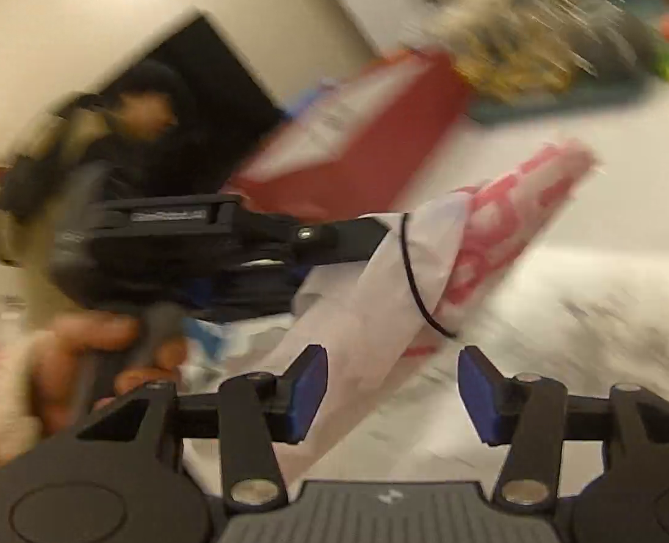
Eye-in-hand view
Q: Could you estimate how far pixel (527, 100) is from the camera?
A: It's 46.4 centimeters away.
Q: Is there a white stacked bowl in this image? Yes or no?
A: no
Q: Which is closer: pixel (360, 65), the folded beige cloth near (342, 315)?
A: No folded beige cloth in view, so I can't say.
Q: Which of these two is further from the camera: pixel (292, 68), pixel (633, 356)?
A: Pixel (292, 68) is further away.
